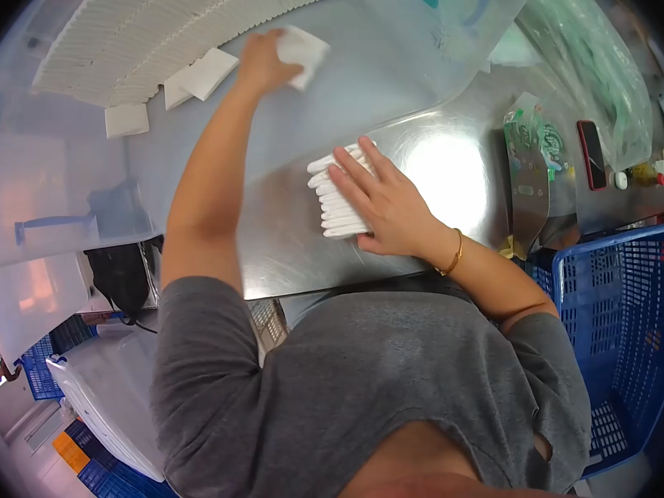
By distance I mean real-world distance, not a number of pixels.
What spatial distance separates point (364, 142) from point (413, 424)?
31.2 cm

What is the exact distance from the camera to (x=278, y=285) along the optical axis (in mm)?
445

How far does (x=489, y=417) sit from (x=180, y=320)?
25.6 centimetres

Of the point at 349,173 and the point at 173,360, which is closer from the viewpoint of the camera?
the point at 173,360

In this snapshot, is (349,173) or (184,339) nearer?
(184,339)

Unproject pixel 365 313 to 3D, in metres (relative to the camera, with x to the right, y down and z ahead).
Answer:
(0.033, 0.064, 0.245)

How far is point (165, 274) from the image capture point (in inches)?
8.45

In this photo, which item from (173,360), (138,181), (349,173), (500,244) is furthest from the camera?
(138,181)

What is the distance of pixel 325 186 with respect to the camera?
1.079ft

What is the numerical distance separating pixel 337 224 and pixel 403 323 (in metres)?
0.159

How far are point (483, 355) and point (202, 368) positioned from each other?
23.5cm

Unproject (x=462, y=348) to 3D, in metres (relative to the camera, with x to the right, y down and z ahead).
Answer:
(0.123, 0.092, 0.203)

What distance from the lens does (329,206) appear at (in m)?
0.334

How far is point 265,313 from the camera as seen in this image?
95.2 centimetres

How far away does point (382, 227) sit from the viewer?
0.305 m

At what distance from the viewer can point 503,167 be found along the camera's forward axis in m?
0.377

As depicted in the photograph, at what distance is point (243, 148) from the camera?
278 mm

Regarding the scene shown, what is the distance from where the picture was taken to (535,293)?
0.810 ft

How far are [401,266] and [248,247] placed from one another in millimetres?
273

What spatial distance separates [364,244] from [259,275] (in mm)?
213

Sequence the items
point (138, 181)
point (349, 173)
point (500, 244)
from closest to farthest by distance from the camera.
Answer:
1. point (349, 173)
2. point (500, 244)
3. point (138, 181)

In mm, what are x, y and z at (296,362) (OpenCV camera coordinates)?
(-29, 94, 197)
